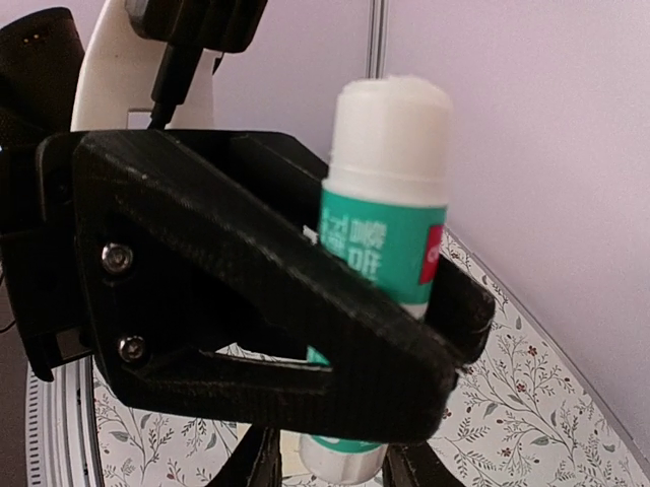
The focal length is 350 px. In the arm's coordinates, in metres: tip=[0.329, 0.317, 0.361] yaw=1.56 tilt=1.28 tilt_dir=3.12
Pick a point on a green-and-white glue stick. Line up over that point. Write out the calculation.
Green-and-white glue stick: at (384, 192)
Spot straight below the gripper: (330, 418)
Offset right in the image ≈ 0.005 m
Offset up in the image ≈ 0.002 m
Image right, in the arm's axes = (cos(yaw), sin(yaw)) = (cos(1.56), sin(1.56)) = (0.011, 1.000)
Image up, in the arm's axes = (-sin(yaw), cos(yaw)) = (-1.000, 0.011)
Move = offset right * image right + offset up * image up = 0.005 * (0.011, 1.000) + 0.002 * (-1.000, 0.011) = (-0.002, 0.005) m
Target = tip + move = (0.329, 0.317) + (-0.002, 0.005) = (0.327, 0.322) m
Length of the move = sqrt((-0.002)^2 + 0.005^2) = 0.005 m
Already lined up (within 0.02 m)? 0.005 < 0.02, so yes
